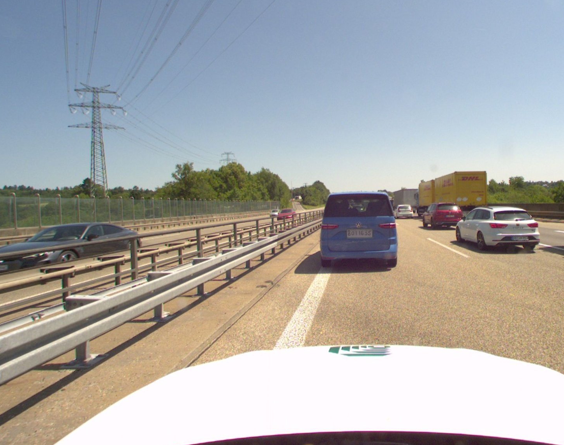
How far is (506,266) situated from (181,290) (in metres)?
7.21

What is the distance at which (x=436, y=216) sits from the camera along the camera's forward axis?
20956 mm

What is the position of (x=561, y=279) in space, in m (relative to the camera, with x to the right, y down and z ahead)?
(5.44, 1.12, 6.54)

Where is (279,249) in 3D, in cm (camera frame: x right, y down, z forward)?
(2, 88, 1276)

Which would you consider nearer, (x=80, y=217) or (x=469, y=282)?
(x=469, y=282)

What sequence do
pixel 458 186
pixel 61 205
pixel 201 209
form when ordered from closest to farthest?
pixel 458 186, pixel 61 205, pixel 201 209

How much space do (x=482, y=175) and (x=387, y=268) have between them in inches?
902

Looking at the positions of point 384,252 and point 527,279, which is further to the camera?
point 384,252

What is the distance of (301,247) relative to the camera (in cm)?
1348

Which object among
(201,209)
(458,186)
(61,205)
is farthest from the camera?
(201,209)

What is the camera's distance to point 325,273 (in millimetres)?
8582

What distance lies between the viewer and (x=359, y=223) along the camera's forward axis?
332 inches

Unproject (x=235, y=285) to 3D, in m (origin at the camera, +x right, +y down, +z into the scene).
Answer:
(-0.78, 1.13, 7.30)

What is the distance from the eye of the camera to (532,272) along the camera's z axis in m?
7.37

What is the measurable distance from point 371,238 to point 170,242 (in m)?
5.65

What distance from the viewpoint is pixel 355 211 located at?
9.09m

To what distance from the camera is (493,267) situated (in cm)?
817

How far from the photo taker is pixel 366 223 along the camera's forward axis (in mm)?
8635

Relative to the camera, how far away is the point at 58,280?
7.33m

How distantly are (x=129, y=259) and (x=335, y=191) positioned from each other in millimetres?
4665

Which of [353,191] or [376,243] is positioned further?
[353,191]

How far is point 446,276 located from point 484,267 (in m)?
1.55

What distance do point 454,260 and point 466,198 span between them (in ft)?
67.9
